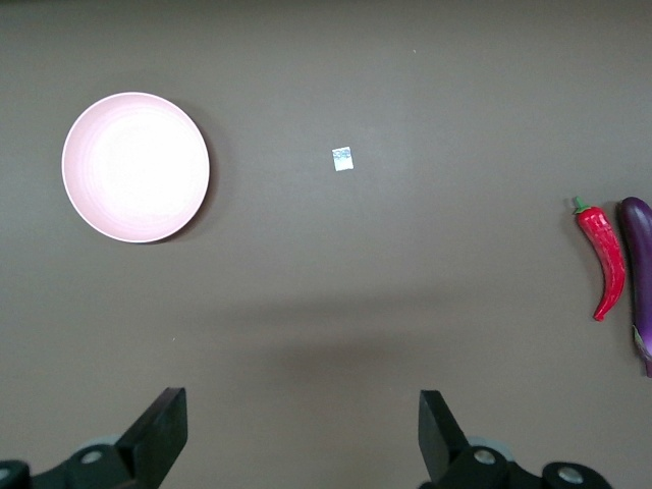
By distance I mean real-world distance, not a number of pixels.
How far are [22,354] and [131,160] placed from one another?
32.8cm

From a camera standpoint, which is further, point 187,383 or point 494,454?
point 187,383

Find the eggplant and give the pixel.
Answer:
(640,276)

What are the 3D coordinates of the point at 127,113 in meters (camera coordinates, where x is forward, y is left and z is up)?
(0.531, 0.273, 0.184)

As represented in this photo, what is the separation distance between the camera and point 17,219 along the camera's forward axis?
55.6 cm

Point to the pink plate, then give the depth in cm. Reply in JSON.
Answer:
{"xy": [136, 167], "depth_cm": 54.0}

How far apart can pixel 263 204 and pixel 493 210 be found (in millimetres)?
318

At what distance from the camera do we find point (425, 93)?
0.533 metres

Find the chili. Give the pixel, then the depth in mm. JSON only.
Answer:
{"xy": [603, 259], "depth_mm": 530}

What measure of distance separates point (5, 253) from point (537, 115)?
0.769 meters

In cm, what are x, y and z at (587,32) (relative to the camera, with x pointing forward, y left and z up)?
(52.2, -34.4, 28.9)

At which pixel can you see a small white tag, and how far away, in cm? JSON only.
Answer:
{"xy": [342, 159], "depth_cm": 54.2}

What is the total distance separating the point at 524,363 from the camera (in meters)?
0.557

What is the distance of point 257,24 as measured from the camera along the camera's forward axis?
53.1 centimetres

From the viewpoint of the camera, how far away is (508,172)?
1.766 feet

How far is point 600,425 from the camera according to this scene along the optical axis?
0.561 meters

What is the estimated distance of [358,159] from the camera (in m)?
0.541

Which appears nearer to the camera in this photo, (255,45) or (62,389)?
(255,45)

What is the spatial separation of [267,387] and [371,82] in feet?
1.481

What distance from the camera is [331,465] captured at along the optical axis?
1.881ft
